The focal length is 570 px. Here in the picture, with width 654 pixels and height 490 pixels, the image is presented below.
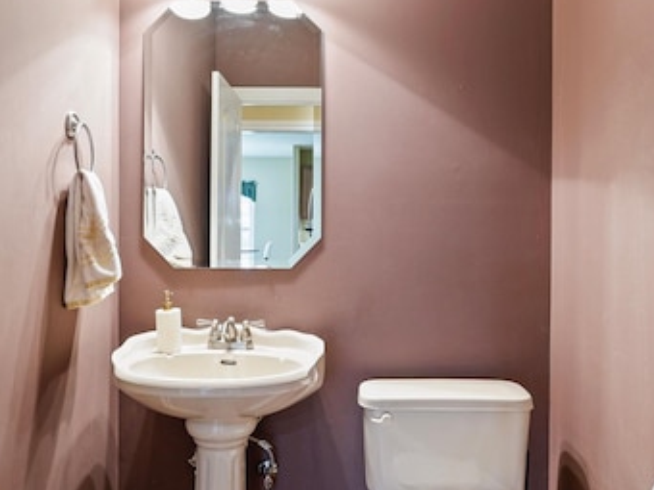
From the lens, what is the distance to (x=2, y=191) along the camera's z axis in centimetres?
120

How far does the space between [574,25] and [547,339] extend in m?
0.97

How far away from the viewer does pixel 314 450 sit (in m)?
1.91

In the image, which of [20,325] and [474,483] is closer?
[20,325]

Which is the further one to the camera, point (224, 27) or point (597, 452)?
point (224, 27)

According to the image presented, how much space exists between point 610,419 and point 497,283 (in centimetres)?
53

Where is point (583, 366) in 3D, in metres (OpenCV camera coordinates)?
(0.72, 0.34, 1.66)

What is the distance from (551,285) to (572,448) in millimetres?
496

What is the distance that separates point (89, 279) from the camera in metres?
1.45

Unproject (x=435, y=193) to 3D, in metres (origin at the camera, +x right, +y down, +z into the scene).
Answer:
(0.35, -0.17, 1.88)

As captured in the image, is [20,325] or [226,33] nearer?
[20,325]

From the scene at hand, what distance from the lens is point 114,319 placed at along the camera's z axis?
185 centimetres

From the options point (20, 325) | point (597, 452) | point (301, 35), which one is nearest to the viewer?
point (20, 325)

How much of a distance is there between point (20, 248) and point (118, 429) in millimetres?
869

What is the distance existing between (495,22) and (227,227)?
3.61 feet

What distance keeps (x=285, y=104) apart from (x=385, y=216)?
1.62 feet

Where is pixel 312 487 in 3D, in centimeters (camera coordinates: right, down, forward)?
(-5, 80, 191)

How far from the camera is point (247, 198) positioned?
6.23ft

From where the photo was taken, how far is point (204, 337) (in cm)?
182

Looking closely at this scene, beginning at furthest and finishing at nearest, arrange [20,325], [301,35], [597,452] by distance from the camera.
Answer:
[301,35], [597,452], [20,325]

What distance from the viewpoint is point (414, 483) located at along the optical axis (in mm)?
1665

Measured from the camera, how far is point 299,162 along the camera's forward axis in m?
1.88

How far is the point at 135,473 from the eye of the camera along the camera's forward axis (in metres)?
1.91
